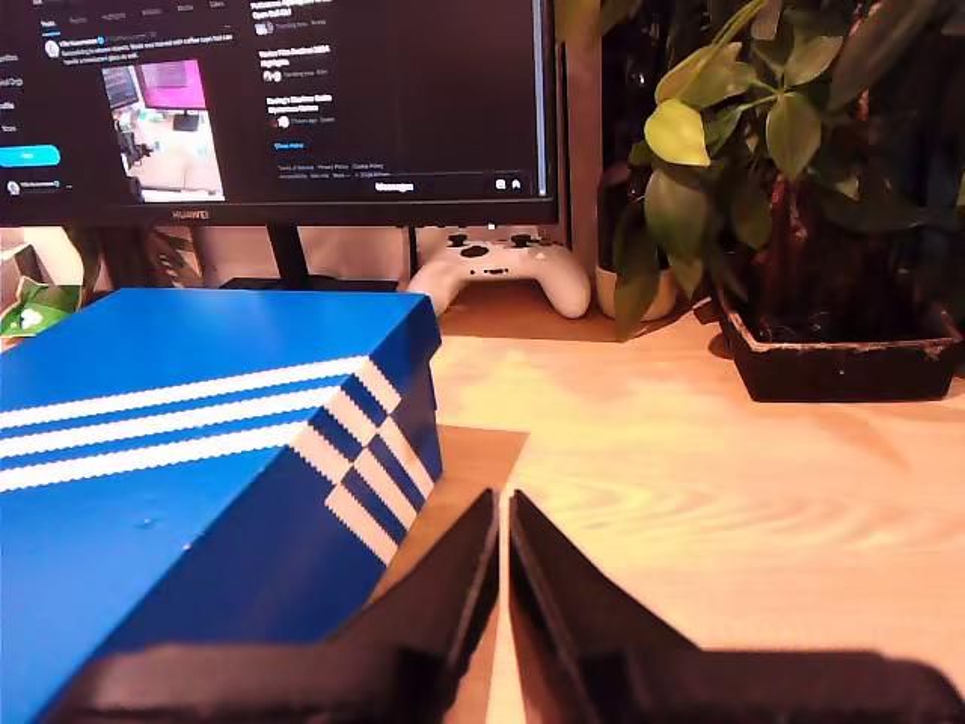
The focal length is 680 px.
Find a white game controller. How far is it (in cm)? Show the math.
Location: (523, 257)
Edges: (417, 273), (587, 276)
Size in pixels = √((587 - 417)² + (276 - 273)²) = 170 px
Actual size ≈ 14.8 cm
Depth = focal length × actual size / size in pixels = 680 × 14.8 / 170 = 59.2 cm
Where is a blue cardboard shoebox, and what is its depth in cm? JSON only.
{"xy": [222, 463], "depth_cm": 23.3}
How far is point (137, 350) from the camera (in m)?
0.323
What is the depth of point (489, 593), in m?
0.107
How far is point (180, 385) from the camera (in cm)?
28.7
